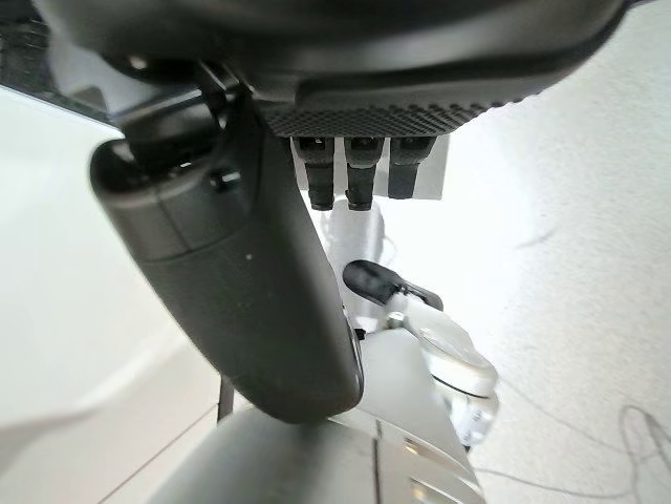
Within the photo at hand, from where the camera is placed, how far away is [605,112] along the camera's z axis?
0.586 metres

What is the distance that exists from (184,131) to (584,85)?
31.06 inches

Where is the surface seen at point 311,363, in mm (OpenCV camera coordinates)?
(-6, 24, 77)

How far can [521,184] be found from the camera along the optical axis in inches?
24.08

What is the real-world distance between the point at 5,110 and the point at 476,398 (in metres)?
0.462

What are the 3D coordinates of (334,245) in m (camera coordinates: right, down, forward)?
(0.001, -0.040, 0.691)

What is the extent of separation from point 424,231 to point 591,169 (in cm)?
32.3

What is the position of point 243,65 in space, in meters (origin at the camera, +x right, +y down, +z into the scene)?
(-0.013, -0.029, 0.046)

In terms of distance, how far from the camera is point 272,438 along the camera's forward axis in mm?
104

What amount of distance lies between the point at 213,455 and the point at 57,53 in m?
0.105

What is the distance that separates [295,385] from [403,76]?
70 mm

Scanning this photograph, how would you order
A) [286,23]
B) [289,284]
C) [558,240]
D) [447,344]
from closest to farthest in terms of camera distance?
1. [286,23]
2. [289,284]
3. [447,344]
4. [558,240]

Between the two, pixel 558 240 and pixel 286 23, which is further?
pixel 558 240

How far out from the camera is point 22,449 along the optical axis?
11.10 inches

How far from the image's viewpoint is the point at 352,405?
0.099 m

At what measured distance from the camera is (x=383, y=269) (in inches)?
24.44

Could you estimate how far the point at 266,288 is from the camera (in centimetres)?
6.2

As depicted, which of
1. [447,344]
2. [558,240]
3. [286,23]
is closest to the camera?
[286,23]

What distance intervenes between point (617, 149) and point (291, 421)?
0.773 metres

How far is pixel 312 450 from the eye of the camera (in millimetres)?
100

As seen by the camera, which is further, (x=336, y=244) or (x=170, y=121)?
(x=336, y=244)

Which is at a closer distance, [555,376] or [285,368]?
[285,368]

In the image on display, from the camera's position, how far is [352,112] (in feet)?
0.215
